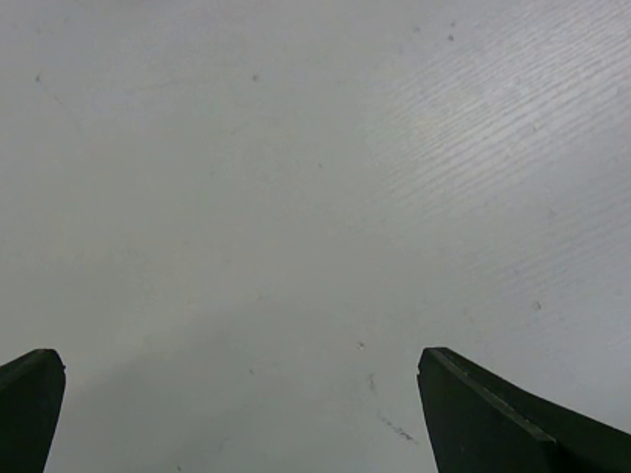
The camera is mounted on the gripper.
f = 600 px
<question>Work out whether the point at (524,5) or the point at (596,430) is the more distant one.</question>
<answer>point at (524,5)</answer>
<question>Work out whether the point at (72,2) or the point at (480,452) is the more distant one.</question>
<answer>point at (72,2)</answer>
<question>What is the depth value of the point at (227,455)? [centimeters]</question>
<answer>32.4</answer>
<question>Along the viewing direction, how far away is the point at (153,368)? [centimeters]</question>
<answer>32.7</answer>
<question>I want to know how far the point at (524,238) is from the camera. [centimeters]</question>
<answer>31.4</answer>
